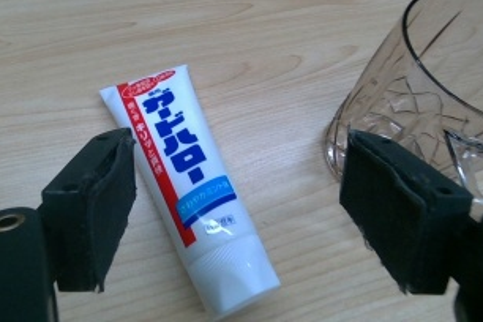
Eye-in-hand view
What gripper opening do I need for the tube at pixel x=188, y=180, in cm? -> My estimate is 4.0 centimetres.
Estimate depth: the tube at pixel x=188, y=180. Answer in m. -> Estimated at 0.172 metres.
